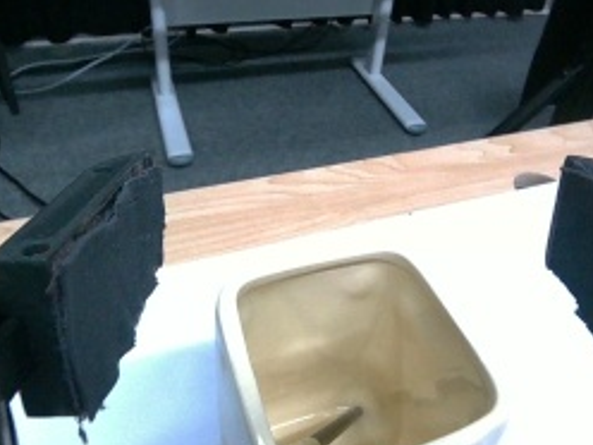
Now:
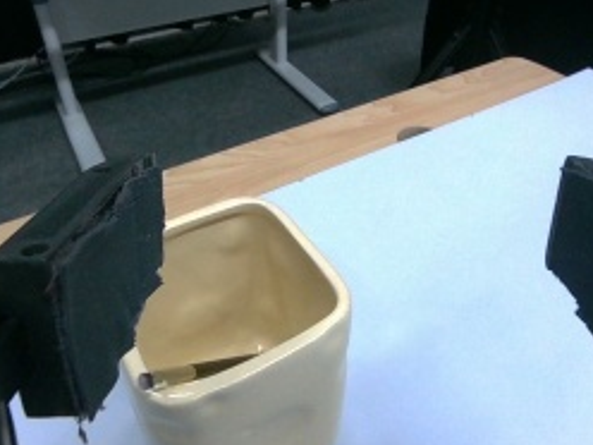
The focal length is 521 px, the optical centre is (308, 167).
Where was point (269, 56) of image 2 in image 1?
[362, 65]
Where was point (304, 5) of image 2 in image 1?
[405, 20]
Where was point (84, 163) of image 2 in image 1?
[169, 144]
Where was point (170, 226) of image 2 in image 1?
[296, 259]
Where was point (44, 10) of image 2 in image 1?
out of view
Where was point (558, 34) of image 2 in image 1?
out of view
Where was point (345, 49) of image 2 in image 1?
[441, 69]
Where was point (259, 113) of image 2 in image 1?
[344, 122]
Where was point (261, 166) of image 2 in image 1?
[365, 189]
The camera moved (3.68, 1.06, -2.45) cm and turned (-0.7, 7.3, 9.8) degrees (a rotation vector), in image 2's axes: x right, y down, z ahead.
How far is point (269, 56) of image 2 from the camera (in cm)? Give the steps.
Same point in image 1: (362, 65)
Lens distortion: small
Corrected for the turn = (362, 65) rotated by (0.7, -7.3, -9.8) degrees = (277, 57)
Parallax in x = 277 − 269 = 8 px, too small to triangulate
Estimated depth ≈ 195.7 cm
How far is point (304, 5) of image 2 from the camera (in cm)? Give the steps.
Same point in image 1: (405, 20)
Lens distortion: small
Corrected for the turn = (405, 20) rotated by (0.7, -7.3, -9.8) degrees = (312, 6)
Parallax in x = 312 − 304 = 8 px, too small to triangulate
Estimated depth ≈ 238.1 cm
